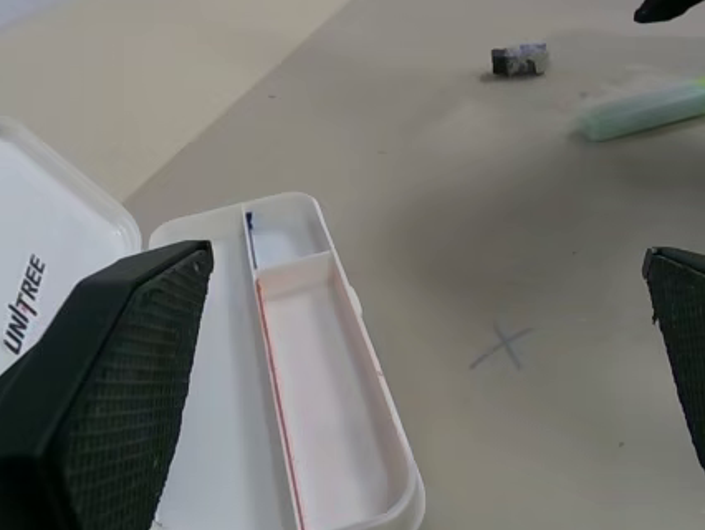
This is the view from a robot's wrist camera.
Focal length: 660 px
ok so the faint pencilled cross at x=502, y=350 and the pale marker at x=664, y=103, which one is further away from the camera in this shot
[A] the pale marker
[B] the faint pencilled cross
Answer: [A] the pale marker
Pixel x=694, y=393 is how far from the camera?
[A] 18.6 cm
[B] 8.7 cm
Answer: [B] 8.7 cm
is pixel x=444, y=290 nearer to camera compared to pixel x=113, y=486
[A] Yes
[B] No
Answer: [B] No
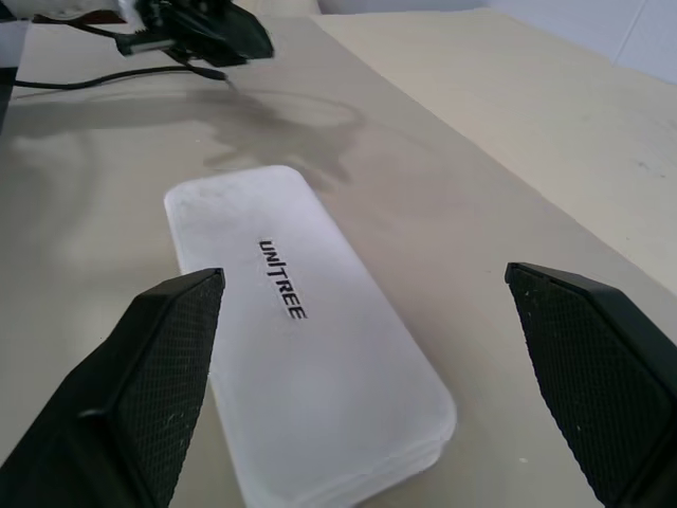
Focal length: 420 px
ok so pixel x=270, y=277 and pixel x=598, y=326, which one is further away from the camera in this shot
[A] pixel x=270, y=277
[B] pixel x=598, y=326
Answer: [A] pixel x=270, y=277
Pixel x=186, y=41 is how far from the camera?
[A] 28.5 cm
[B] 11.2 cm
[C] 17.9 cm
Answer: [A] 28.5 cm
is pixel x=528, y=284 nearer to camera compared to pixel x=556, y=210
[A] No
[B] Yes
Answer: [B] Yes
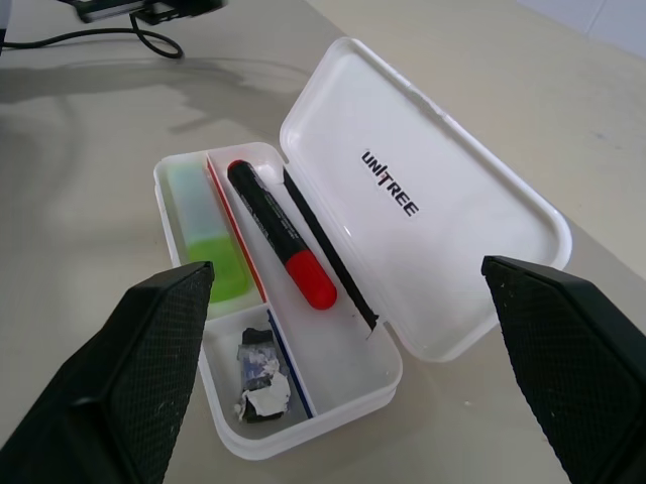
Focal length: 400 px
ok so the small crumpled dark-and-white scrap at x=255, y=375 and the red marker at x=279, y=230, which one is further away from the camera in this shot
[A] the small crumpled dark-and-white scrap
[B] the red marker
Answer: [B] the red marker
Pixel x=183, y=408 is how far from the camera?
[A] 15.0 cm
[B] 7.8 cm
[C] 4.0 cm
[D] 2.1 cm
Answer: [B] 7.8 cm
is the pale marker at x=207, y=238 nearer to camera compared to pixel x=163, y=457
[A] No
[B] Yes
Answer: [A] No
